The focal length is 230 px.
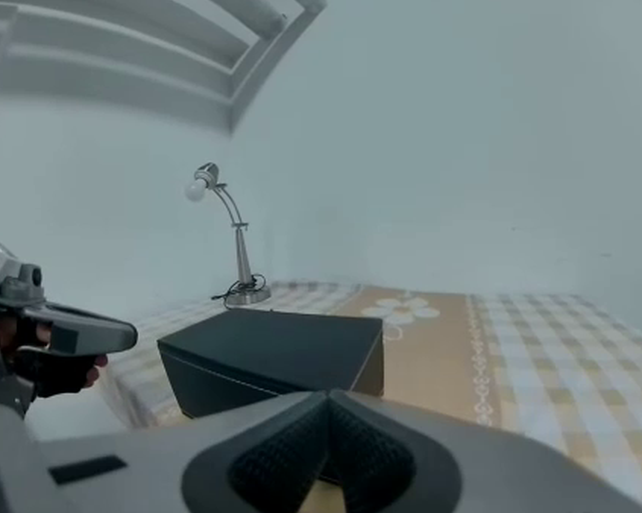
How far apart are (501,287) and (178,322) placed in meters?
0.888

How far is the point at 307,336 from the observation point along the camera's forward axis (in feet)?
0.633

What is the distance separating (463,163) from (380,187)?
0.813 feet

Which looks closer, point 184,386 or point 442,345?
point 184,386

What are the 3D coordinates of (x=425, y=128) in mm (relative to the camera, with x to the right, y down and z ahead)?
(297, -374, 586)

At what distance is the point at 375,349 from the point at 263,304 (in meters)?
0.547

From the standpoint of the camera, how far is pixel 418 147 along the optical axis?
1.985 ft

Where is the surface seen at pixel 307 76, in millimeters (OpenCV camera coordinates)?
(-53, -679, 754)

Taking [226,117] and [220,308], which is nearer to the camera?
[220,308]

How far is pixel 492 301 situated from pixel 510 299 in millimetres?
54

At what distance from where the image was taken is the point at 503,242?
1.694 ft

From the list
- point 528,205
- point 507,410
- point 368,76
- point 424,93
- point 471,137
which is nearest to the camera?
point 507,410

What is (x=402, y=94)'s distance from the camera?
604 mm

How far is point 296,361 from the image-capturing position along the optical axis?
5.99 inches

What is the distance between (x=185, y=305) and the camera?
70.9 cm

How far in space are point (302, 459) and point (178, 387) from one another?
0.655 ft

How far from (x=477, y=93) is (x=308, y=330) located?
2.476 feet

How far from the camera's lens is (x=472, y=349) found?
29.0 cm

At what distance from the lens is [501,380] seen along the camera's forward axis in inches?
8.22

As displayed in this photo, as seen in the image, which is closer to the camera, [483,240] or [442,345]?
[442,345]

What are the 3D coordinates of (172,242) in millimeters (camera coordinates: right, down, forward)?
(-540, -61, 752)

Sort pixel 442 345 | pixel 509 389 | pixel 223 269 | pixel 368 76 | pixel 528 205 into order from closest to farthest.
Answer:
pixel 509 389, pixel 442 345, pixel 528 205, pixel 368 76, pixel 223 269

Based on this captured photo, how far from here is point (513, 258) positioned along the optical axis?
0.505m
